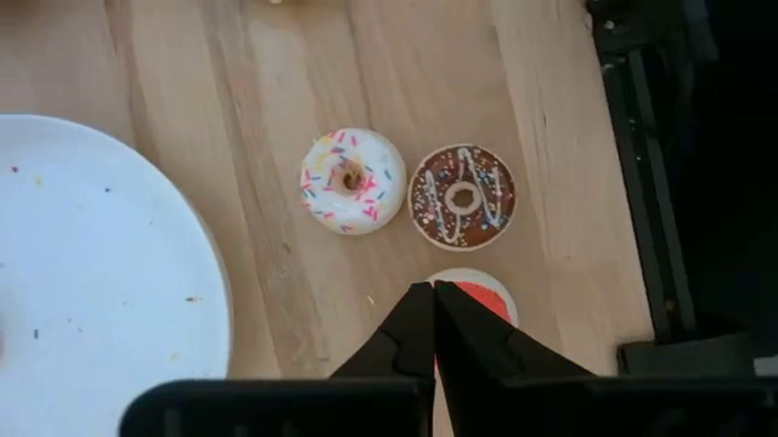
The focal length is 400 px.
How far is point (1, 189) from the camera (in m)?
0.186
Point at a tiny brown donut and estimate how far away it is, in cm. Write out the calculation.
Pixel: (463, 188)
Edges: (409, 197), (514, 197)
Span in the image = 514 - 409 = 105 px
True span ~ 4.7 cm
Distance = focal length * true span / span in the image = 400 * 4.7 / 105 = 17.9 cm
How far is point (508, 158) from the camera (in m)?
0.192
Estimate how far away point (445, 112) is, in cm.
19.2
